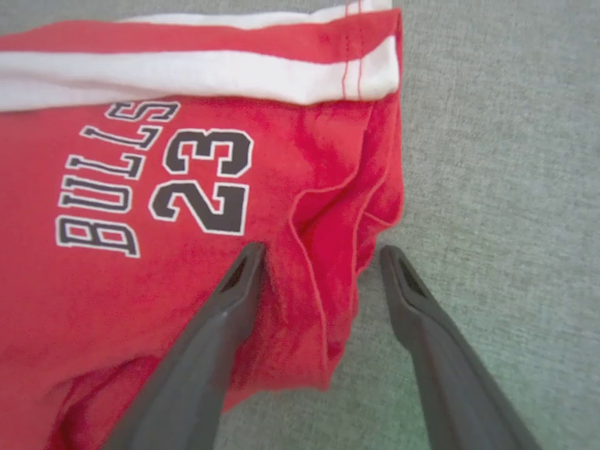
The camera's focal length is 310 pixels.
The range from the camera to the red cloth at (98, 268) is 10 cm.
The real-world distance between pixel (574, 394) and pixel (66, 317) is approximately 15 cm.
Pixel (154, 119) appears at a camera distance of 11 cm.
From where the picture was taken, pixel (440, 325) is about 7 cm away.
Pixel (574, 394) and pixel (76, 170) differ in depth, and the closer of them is pixel (574, 394).
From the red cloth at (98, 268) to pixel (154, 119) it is 5 cm.
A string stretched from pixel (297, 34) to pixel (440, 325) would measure 10 cm.
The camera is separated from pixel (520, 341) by 9 cm.
